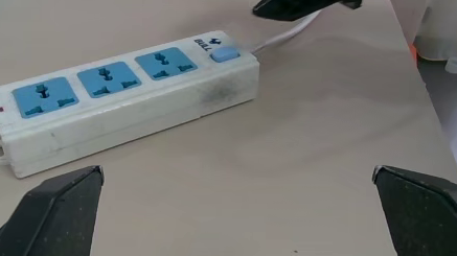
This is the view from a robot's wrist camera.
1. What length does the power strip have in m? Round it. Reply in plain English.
I make the power strip about 0.17 m.
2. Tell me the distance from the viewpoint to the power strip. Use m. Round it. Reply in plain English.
0.25 m.
